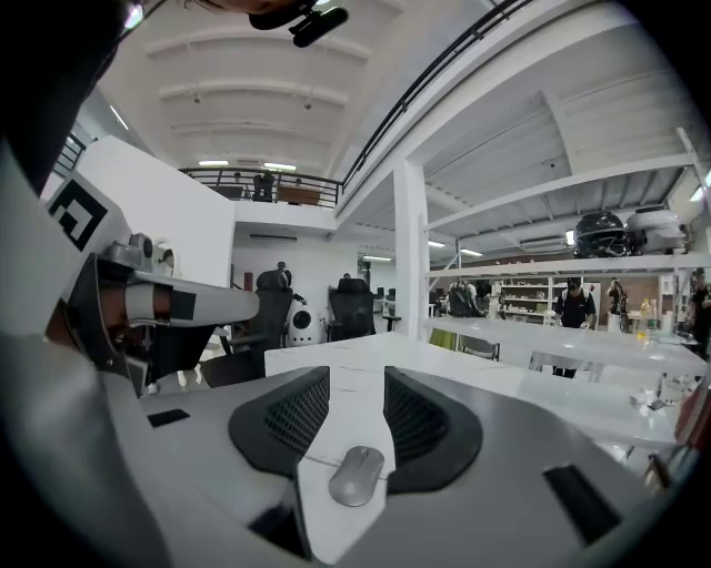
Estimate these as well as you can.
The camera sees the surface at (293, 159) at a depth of 206.2 inches.
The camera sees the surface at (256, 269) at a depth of 151.4 inches.
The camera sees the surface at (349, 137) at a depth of 130.2 inches.
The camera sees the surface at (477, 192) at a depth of 84.3 inches.
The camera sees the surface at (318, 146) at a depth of 186.7 inches.
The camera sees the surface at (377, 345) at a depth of 29.2 inches.
